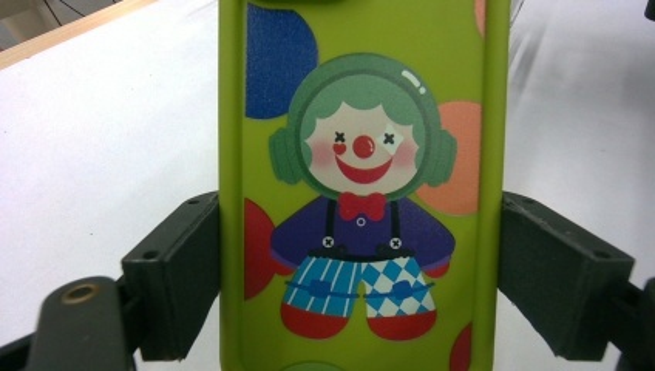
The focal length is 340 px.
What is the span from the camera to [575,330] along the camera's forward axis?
6.0 cm

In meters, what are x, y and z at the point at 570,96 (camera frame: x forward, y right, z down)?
(0.245, 0.179, -0.066)

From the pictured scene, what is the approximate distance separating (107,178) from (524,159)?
0.26 m

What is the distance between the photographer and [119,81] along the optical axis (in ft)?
0.90

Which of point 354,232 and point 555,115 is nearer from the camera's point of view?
point 354,232

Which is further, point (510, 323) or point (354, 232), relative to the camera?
point (510, 323)

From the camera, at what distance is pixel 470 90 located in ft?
0.26

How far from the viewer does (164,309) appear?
6.4 centimetres

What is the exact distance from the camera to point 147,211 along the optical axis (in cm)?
18.9

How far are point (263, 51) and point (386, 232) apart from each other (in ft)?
0.17

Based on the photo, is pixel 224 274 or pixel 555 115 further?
pixel 555 115

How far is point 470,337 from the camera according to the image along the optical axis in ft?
0.27

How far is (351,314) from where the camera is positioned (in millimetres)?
85

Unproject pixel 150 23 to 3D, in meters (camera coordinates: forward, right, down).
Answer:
(0.338, -0.180, -0.164)

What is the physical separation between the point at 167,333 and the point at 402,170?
2.41 inches

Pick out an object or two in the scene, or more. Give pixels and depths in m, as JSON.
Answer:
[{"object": "phone case", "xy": [363, 186], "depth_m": 0.082}]

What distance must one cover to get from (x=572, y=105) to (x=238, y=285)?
0.865ft

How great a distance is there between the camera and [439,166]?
0.08 metres
